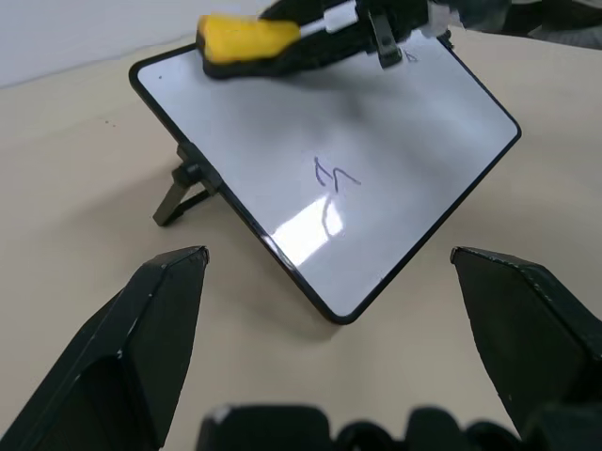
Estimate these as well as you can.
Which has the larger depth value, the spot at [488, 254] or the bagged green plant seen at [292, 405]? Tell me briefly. There isn't a bagged green plant in this view.
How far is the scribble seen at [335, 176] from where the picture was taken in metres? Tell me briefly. The scribble seen at [335, 176] lies at roughly 0.242 m from the camera.
